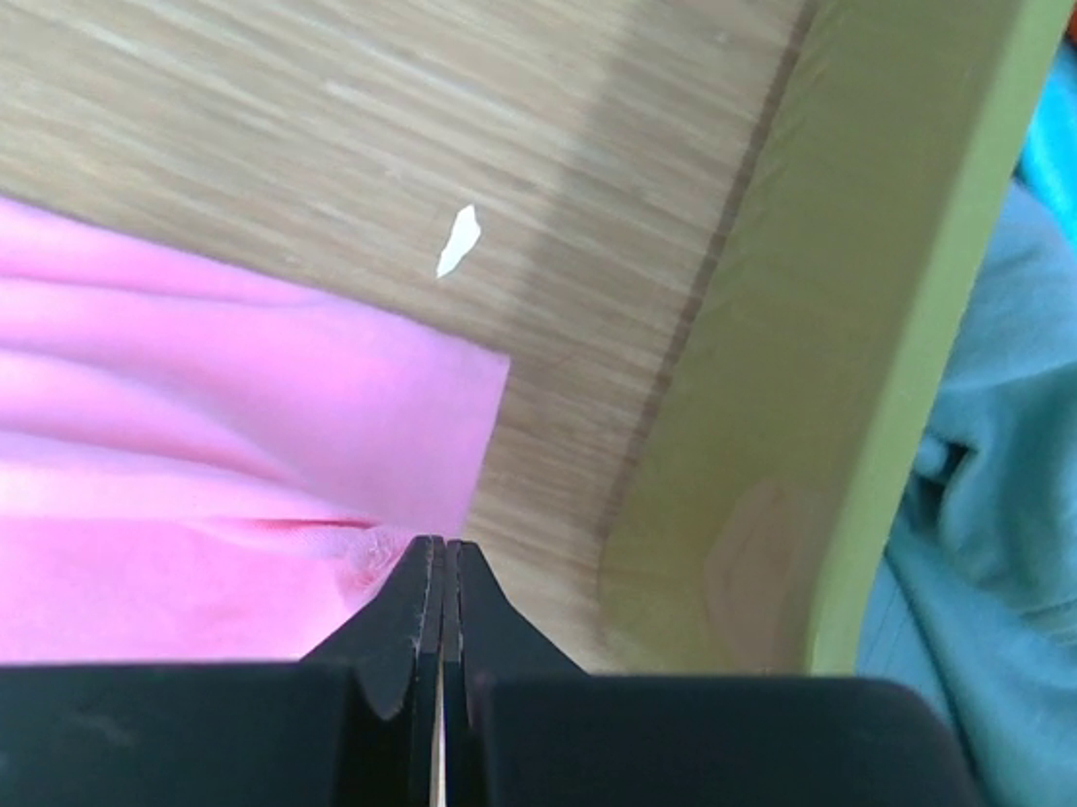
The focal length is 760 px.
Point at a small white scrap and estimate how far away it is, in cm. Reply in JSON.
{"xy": [465, 232], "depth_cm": 28.6}
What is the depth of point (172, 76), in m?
0.269
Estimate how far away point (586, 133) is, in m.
0.296
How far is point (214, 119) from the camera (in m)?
0.272
